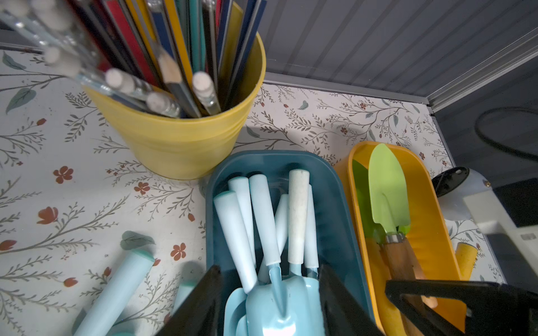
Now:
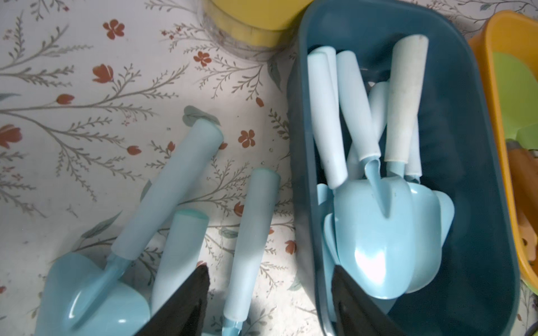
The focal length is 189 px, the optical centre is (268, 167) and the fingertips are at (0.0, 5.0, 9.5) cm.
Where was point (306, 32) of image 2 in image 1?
[216, 179]
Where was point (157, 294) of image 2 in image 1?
out of view
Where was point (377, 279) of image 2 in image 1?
out of view
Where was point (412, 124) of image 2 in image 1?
[302, 233]
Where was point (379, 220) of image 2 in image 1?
[278, 320]
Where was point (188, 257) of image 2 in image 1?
out of view
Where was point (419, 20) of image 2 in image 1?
[301, 158]
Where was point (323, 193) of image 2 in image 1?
[239, 296]
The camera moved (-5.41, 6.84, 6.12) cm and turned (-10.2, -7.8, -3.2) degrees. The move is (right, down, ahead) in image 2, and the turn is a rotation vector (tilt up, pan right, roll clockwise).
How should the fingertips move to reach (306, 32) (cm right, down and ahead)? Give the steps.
Match in image 1: (216, 179)
Lens distortion: small, but non-square pixels can throw off triangulation
Depth by eye ≈ 12.4 cm
Right of the camera ≈ 2.5 cm
Down from the camera ≈ -8.3 cm
Offset = (right, down, depth) - fingertips = (2.5, -8.3, 12.4) - (0.0, 5.0, 9.5) = (2.5, -13.3, 2.9) cm
If I closed now, would that point be between the fingertips? no
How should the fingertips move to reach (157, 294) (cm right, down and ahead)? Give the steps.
Match in image 1: out of view, so can't triangulate
Depth by eye ≈ 13.0 cm
Right of the camera ≈ -7.7 cm
Down from the camera ≈ 8.2 cm
Offset = (right, down, depth) - fingertips = (-7.7, 8.2, 13.0) - (0.0, 5.0, 9.5) = (-7.7, 3.2, 3.5) cm
If I closed now, would that point be between the fingertips? no
